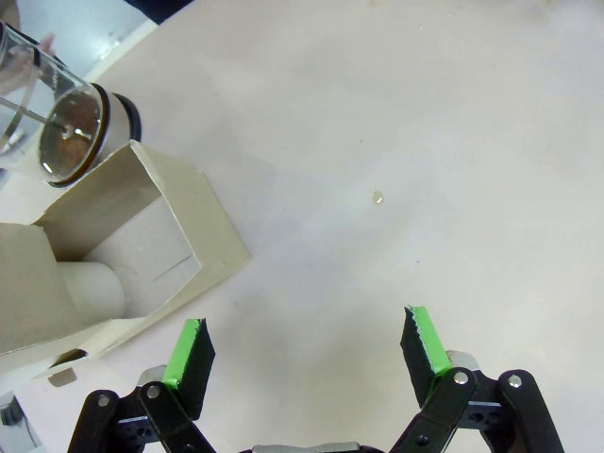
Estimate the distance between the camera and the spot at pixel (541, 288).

approximately 21.3 centimeters

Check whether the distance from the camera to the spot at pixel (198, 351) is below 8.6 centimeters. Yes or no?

no

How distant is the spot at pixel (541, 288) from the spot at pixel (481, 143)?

approximately 11.9 centimeters

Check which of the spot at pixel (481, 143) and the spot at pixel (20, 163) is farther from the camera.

the spot at pixel (481, 143)

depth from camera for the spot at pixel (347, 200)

approximately 23.8 centimeters

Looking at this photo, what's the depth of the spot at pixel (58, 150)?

approximately 18.6 centimeters

